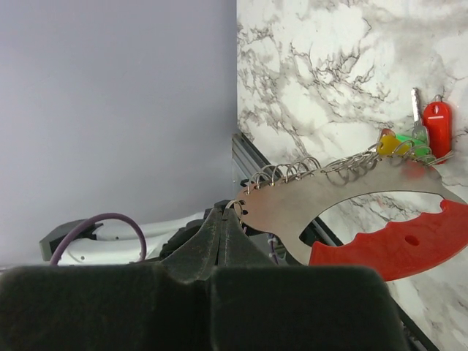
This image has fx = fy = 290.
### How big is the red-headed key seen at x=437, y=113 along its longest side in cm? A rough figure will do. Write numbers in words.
Five centimetres.

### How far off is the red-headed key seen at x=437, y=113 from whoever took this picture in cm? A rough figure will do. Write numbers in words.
Twenty-two centimetres.

